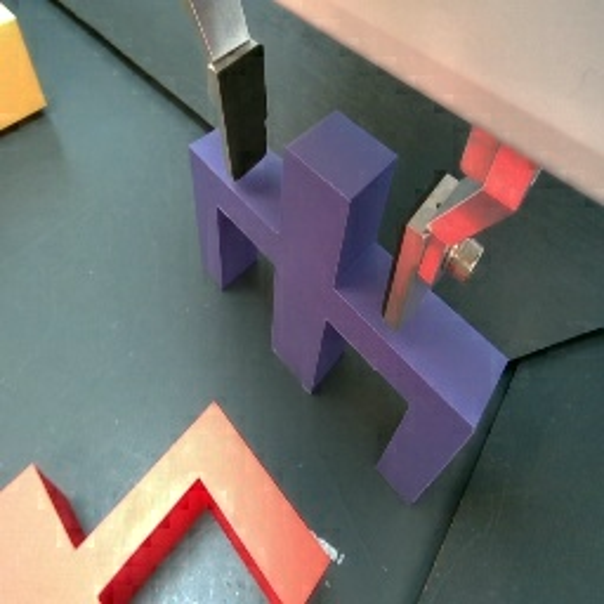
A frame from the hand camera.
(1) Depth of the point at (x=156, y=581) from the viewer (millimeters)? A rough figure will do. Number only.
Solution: 153
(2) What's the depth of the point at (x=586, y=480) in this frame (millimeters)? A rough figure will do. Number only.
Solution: 149
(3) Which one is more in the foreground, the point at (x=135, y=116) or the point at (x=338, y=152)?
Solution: point at (x=338, y=152)
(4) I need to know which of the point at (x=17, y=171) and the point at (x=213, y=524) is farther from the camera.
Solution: point at (x=17, y=171)
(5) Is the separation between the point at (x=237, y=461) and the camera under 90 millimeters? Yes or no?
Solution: No
